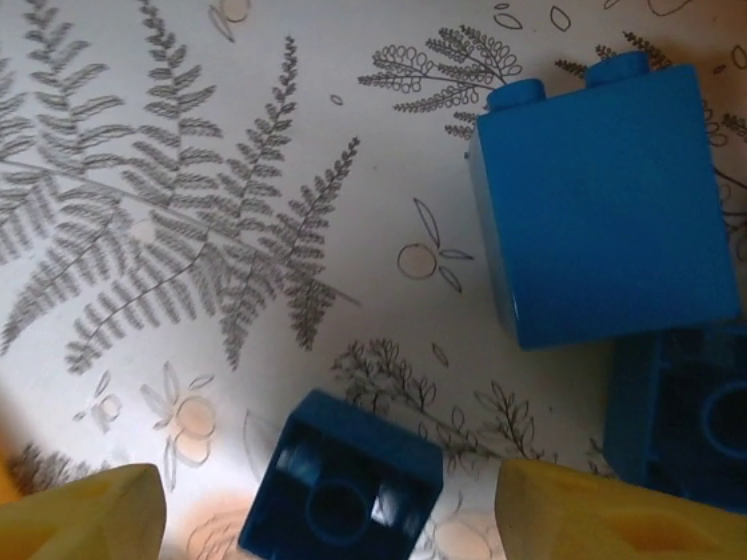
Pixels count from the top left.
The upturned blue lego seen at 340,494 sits 12 millimeters from the gripper's fingertips.
